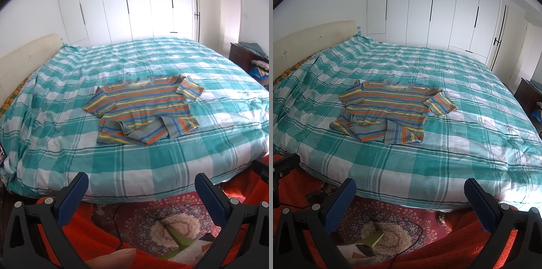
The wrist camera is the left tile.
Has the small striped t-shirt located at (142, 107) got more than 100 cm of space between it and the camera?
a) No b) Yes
a) No
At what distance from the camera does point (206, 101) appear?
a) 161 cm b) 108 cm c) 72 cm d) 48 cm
d) 48 cm
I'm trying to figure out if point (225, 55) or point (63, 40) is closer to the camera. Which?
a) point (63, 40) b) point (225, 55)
a) point (63, 40)
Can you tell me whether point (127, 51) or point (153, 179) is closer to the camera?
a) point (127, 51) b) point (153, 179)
b) point (153, 179)
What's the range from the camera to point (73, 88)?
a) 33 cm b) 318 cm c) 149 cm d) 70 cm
d) 70 cm
